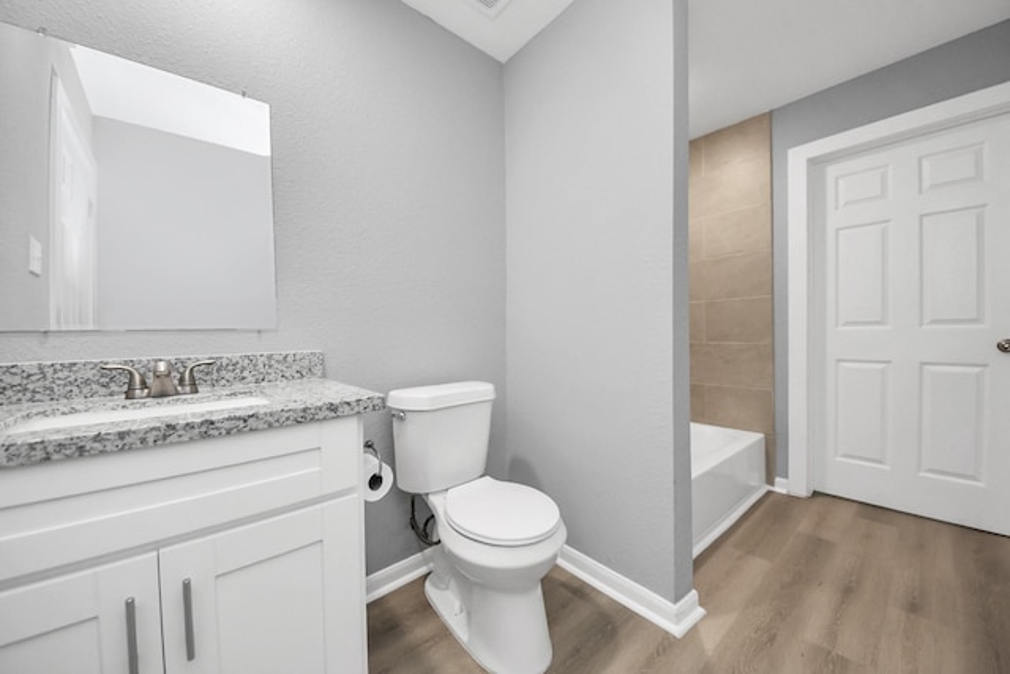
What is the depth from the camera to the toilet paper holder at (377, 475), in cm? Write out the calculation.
Edge pixels: (370, 440), (376, 490)
True size across the line of sight ≈ 16.7 cm
Size in the image = sqrt((376 - 370)^2 + (490 - 440)^2) = 50 px
Focal length ≈ 390 px
Distance = focal length * true size / size in the image = 390 * 16.7 / 50 = 130.3 cm
